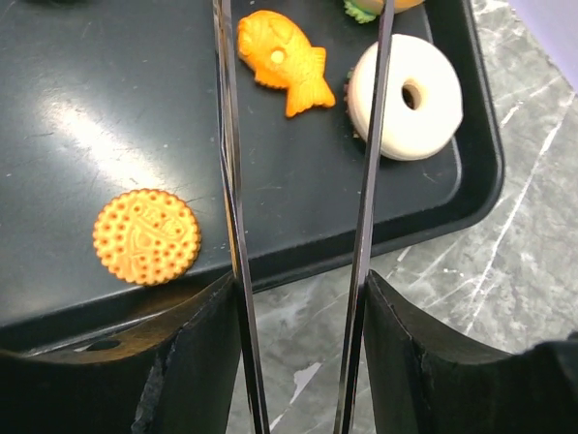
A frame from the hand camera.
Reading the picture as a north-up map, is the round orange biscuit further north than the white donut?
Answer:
no
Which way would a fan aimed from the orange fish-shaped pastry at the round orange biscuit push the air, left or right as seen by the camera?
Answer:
left
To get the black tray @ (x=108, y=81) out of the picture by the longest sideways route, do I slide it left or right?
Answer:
right
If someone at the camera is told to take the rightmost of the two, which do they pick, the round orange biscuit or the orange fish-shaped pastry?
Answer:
the orange fish-shaped pastry
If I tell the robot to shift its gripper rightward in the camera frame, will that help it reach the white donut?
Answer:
yes
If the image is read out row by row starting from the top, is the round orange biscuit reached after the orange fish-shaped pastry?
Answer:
yes
